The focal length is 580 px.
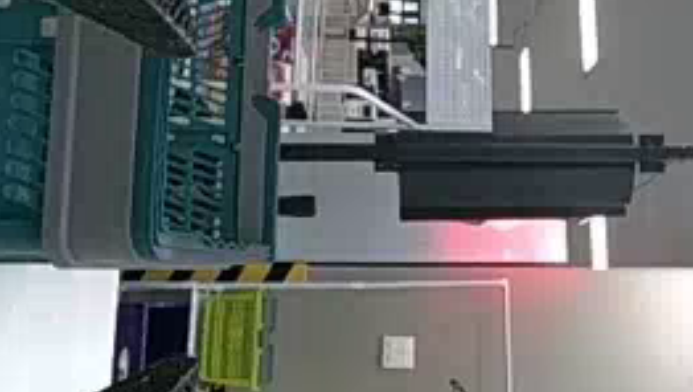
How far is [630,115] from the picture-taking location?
11.799ft

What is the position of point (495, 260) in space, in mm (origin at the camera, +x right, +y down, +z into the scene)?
(624, 270, 2331)

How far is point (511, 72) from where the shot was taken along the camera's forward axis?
689.2 cm

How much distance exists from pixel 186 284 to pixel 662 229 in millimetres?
2535

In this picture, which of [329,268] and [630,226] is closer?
[329,268]

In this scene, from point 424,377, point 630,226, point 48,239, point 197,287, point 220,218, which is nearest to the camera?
point 48,239

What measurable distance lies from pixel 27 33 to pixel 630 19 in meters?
4.117

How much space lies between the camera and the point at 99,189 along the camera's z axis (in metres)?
0.335

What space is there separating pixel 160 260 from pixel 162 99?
3.70 inches

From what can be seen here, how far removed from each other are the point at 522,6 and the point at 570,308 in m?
5.572

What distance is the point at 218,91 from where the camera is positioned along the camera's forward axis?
0.653m

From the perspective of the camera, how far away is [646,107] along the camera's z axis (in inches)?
132.91

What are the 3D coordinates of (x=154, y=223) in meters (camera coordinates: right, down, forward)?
(-0.105, 0.016, 0.339)

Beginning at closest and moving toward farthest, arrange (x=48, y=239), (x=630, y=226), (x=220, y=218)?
(x=48, y=239)
(x=220, y=218)
(x=630, y=226)

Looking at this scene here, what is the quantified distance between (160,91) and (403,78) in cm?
886.2

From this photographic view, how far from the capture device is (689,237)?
277.0 centimetres

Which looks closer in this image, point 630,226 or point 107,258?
point 107,258

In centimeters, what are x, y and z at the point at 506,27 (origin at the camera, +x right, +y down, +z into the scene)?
(207.9, -218.1, 725.1)

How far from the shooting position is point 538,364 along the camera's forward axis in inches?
87.17

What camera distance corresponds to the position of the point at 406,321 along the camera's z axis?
7.553ft

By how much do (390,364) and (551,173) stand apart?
1.068m

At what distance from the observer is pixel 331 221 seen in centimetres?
242.5

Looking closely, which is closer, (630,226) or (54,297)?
(54,297)
